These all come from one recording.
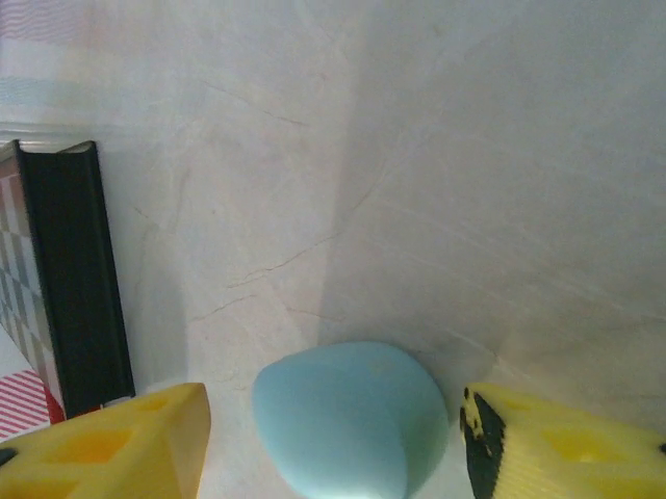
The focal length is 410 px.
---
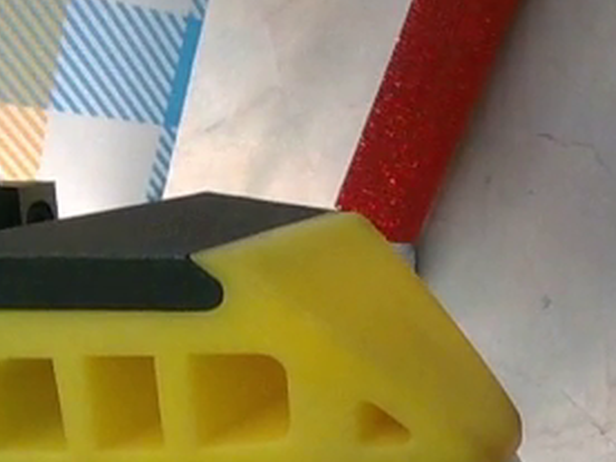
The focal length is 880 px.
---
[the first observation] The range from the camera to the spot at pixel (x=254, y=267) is 15.9 centimetres.
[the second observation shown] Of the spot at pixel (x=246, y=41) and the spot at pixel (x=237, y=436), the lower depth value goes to the spot at pixel (x=237, y=436).
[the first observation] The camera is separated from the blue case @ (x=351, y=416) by 9.5 centimetres.
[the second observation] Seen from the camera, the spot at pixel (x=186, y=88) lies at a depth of 70.7 centimetres.
